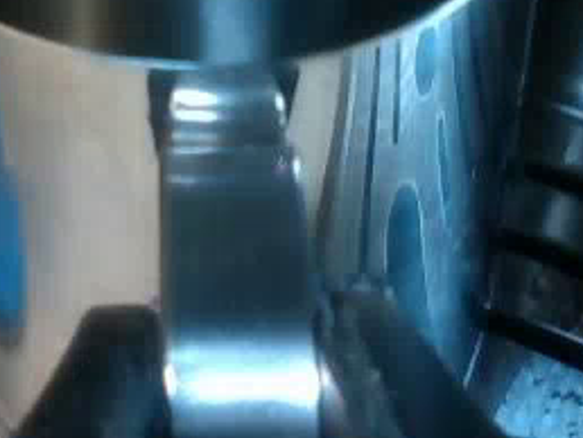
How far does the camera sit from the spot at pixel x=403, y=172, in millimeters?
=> 169 mm.
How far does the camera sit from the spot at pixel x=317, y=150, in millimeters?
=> 154 mm.
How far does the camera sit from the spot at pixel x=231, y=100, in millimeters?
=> 134 mm.
